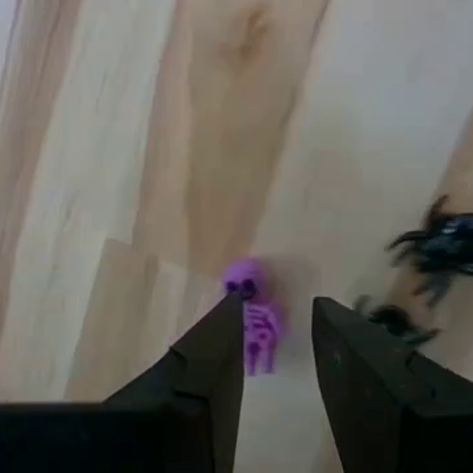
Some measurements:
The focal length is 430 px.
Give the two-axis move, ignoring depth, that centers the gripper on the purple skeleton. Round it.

left 0.01 m, then down 0.01 m

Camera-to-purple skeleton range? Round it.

about 0.13 m

